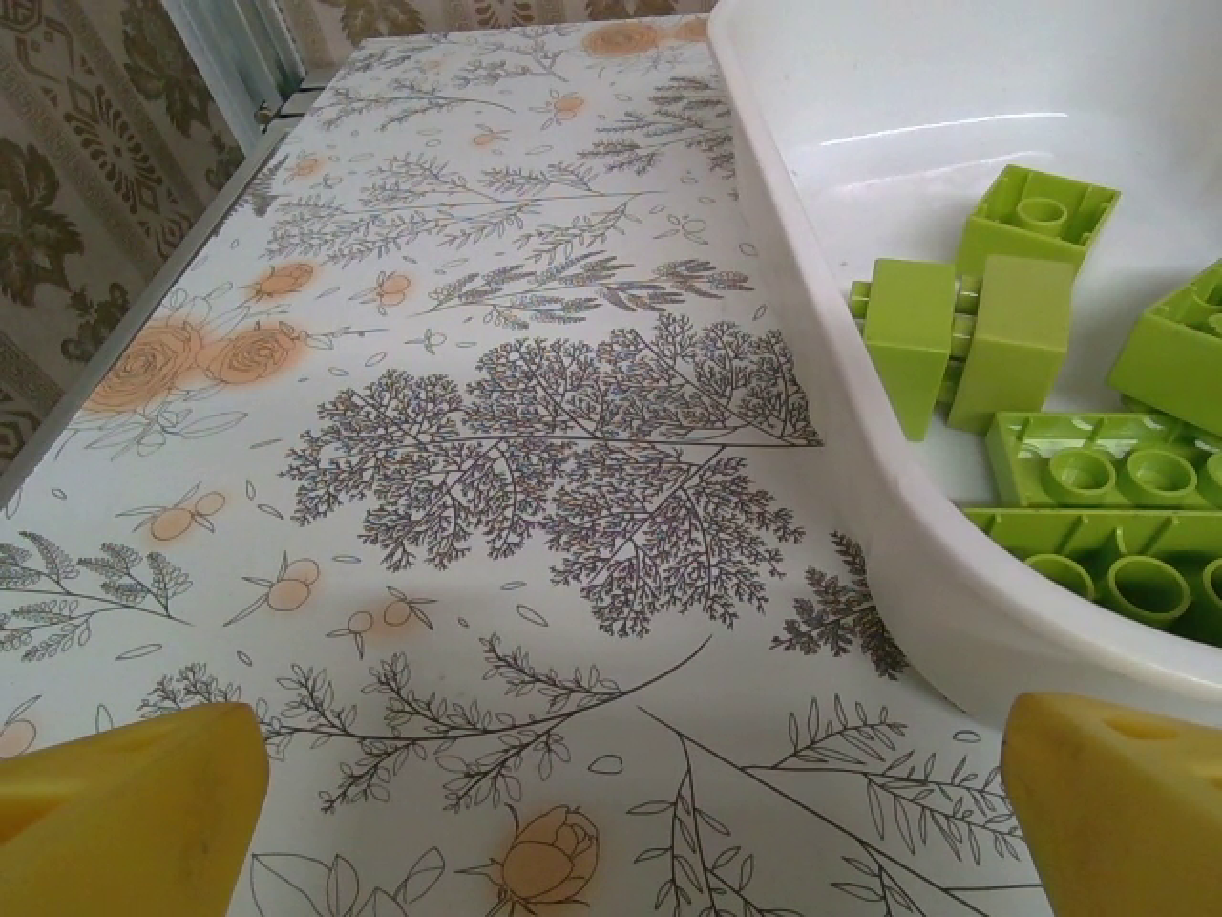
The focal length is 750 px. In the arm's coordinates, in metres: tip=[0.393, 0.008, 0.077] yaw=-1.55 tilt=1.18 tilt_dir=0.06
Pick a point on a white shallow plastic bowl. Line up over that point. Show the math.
White shallow plastic bowl: pixel (881, 109)
Where the gripper would land: (665, 855)
Offset right in the picture ≈ 0.090 m
Offset up in the picture ≈ 0.232 m
Picture right, in the arm's axes = (cos(yaw), sin(yaw)) = (cos(-1.55), sin(-1.55)) = (0.021, -1.000)
Picture up, in the arm's axes = (-sin(yaw), cos(yaw)) = (1.000, 0.021)
Move = offset right · picture right + offset up · picture up = 0.090 · (0.021, -1.000) + 0.232 · (1.000, 0.021) = (0.234, -0.085) m
New position = tip + move = (0.393, 0.008) + (0.234, -0.085) = (0.627, -0.077) m
Length of the move = √(0.234² + (-0.085)²) = 0.249 m
Lined up before the move (within 0.02 m)? 0.249 ≥ 0.02, so no
